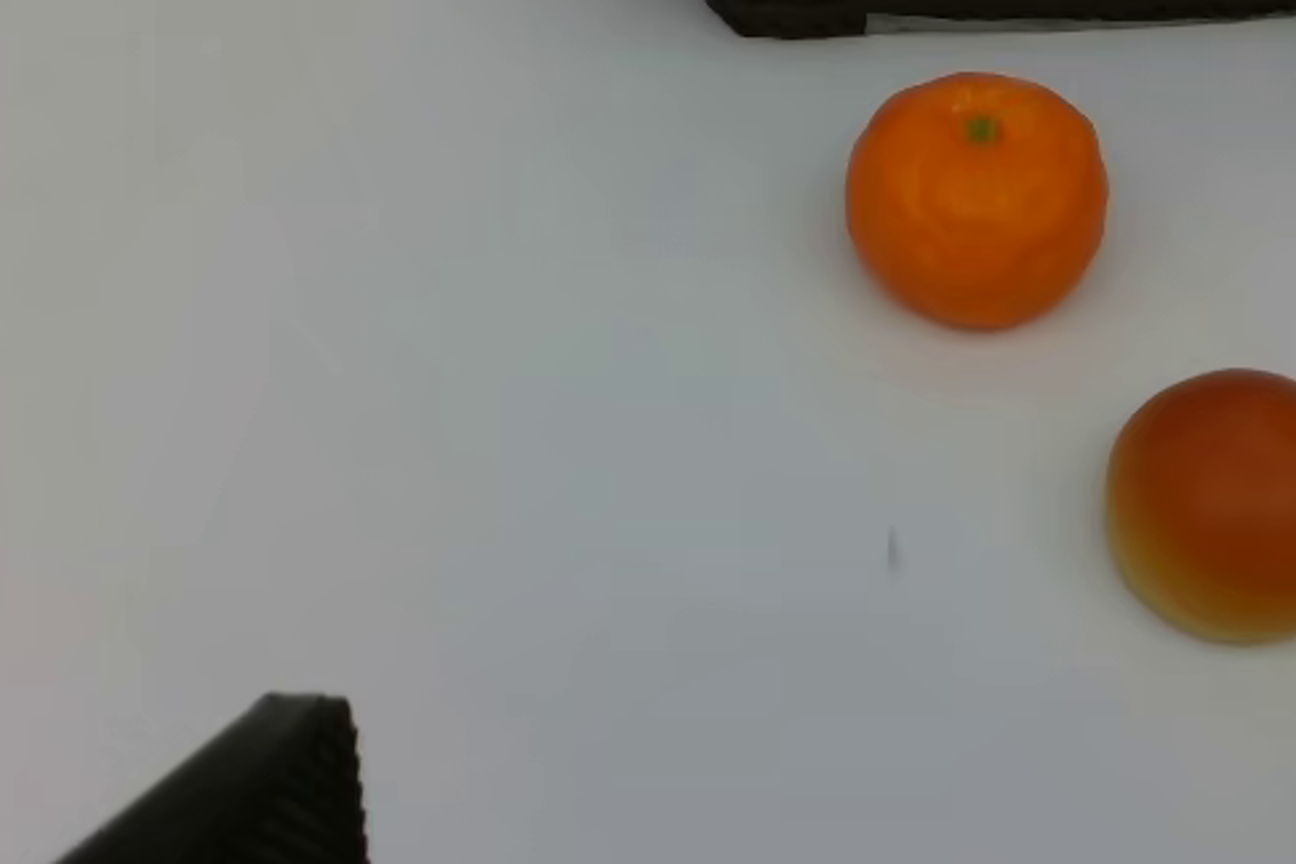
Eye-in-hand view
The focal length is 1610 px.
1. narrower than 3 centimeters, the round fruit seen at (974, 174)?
no
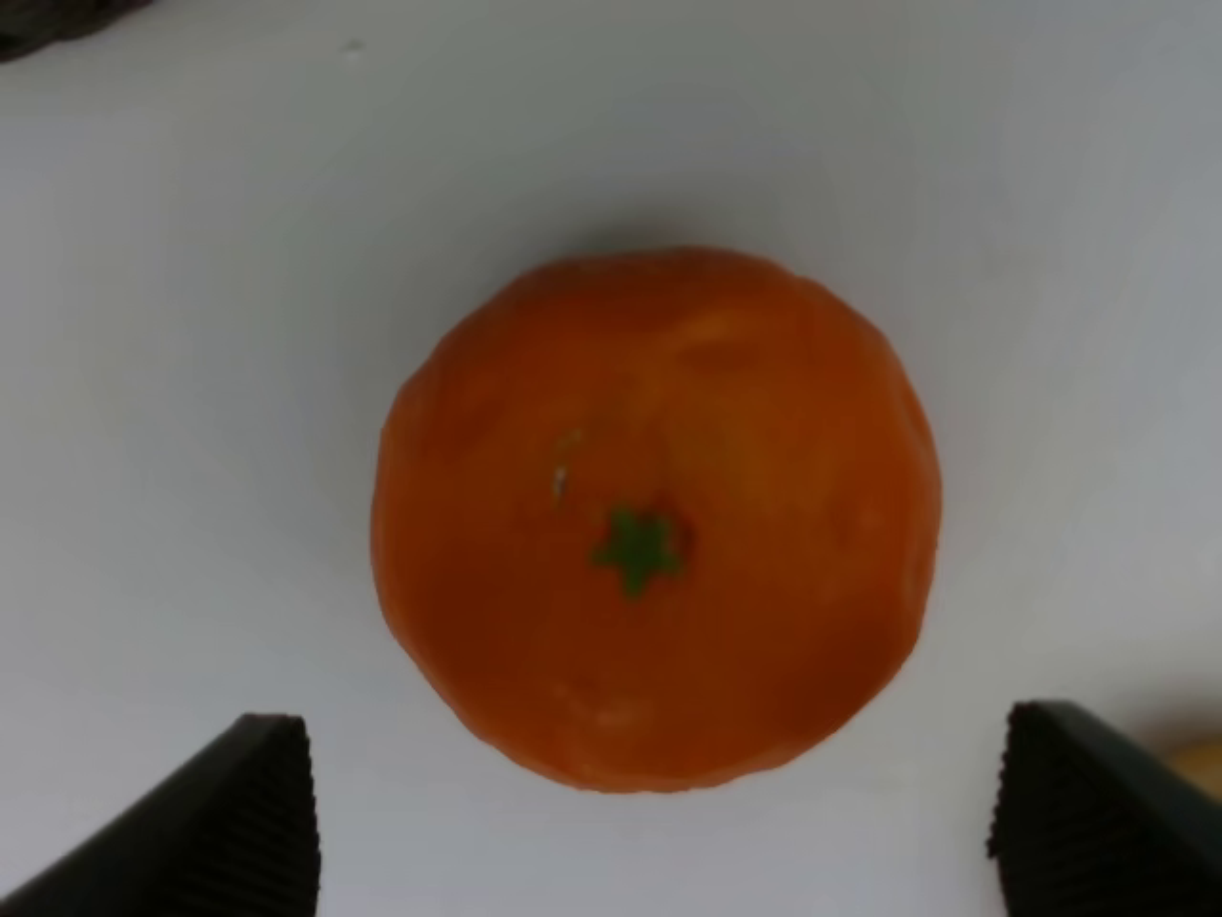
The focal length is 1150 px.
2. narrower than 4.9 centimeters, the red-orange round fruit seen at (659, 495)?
no
